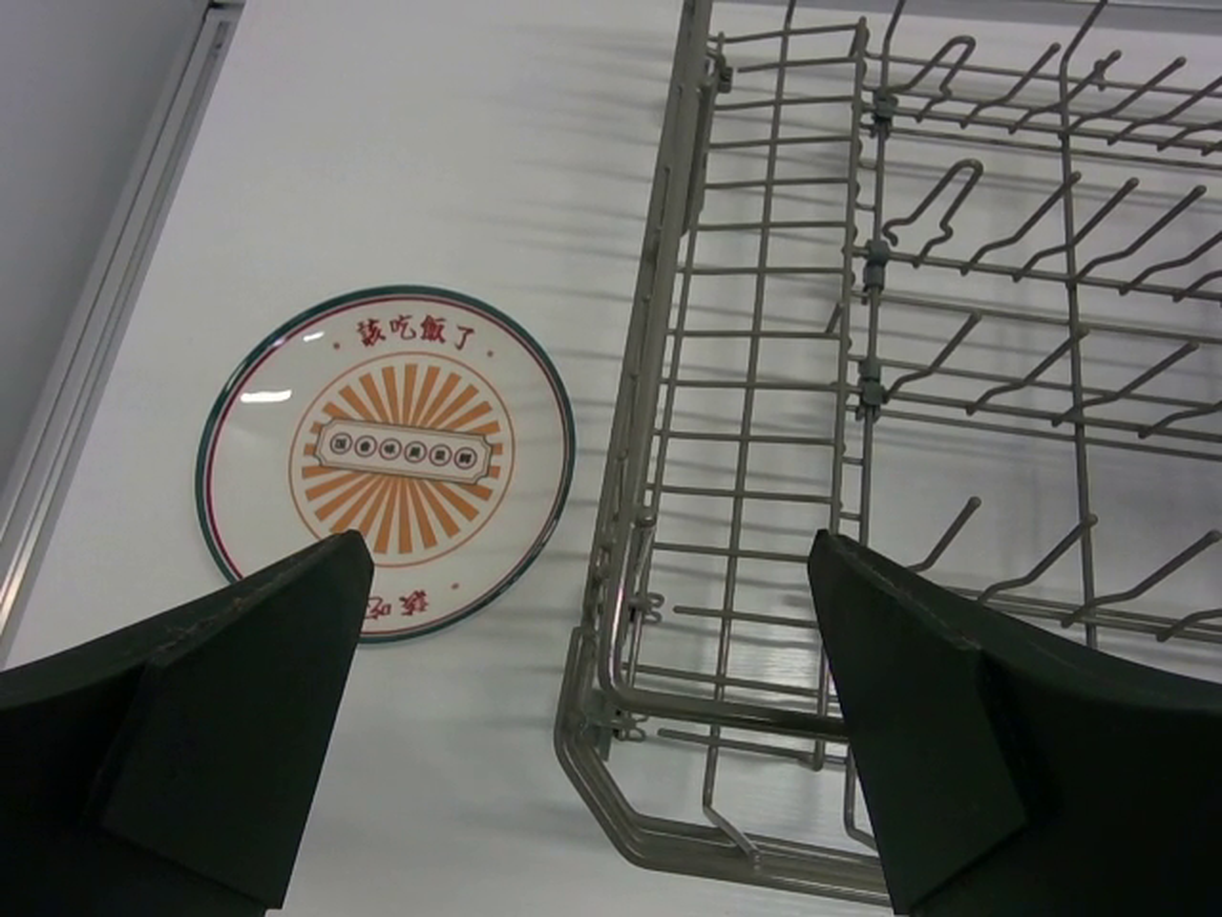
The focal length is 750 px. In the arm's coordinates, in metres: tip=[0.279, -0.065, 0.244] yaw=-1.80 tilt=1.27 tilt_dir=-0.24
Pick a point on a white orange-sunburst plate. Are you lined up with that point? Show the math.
White orange-sunburst plate: pixel (392, 449)
Spot straight below the gripper: (587, 604)
Gap right in the image ≈ -0.107 m
Gap up in the image ≈ 0.122 m
Image right, in the arm's axes = (cos(yaw), sin(yaw)) = (cos(-1.80), sin(-1.80)) = (-0.227, -0.974)
Image up, in the arm's axes = (-sin(yaw), cos(yaw)) = (0.974, -0.227)
Move = gap right × image right + gap up × image up = -0.107 × (-0.227, -0.974) + 0.122 × (0.974, -0.227) = (0.143, 0.077) m
New position = tip + move = (0.279, -0.065) + (0.143, 0.077) = (0.422, 0.012) m
Length of the move = √(0.143² + 0.077²) = 0.162 m
Lined up (within 0.02 m)? 0.162 ≥ 0.02, so no
